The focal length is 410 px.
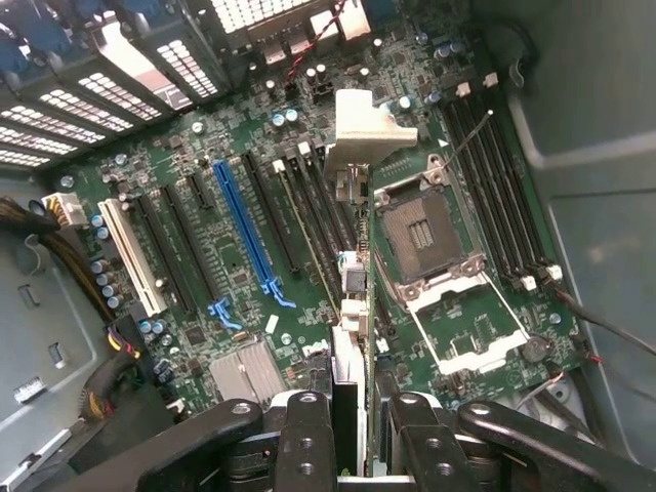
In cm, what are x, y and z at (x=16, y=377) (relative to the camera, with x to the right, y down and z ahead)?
(-15.9, 6.5, 20.4)

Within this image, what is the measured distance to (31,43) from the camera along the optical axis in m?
0.164

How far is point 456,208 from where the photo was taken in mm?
296

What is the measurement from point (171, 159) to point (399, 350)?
21.7 cm

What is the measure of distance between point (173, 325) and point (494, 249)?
24.3cm

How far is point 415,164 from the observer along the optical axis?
292 mm

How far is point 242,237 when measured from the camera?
0.933 ft

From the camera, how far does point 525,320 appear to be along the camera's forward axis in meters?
0.307

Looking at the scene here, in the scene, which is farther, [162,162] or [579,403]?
[579,403]

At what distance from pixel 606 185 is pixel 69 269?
345mm

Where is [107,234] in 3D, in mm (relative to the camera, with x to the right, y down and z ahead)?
(-154, -12, 281)

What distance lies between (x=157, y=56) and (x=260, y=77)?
0.096m

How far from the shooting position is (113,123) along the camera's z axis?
0.830ft

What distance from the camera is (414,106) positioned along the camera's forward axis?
288 mm

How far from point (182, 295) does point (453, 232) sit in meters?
0.200

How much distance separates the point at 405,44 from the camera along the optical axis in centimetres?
28.4

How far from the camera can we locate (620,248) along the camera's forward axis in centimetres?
23.8

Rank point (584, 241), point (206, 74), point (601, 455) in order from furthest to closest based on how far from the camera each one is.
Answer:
point (584, 241) → point (206, 74) → point (601, 455)

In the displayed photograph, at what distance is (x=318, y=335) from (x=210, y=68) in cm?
19.2

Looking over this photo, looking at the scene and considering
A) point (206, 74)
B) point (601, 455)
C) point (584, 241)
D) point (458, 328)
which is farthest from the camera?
point (458, 328)

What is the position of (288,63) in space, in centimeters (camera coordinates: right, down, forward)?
(-2.6, -12.9, 27.5)

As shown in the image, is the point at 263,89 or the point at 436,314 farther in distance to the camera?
the point at 436,314
